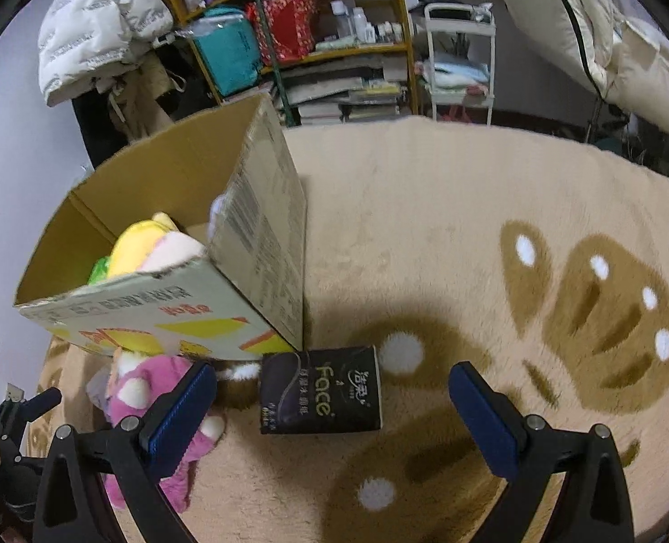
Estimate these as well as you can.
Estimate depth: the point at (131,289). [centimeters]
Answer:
8.7 centimeters
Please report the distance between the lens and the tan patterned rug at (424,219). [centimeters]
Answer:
21.1 centimeters
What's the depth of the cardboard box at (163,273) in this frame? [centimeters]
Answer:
8.1 centimeters
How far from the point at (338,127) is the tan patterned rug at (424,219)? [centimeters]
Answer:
21.1 centimeters
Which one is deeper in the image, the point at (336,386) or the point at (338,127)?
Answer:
the point at (338,127)
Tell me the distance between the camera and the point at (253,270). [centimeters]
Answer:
11.1 centimeters
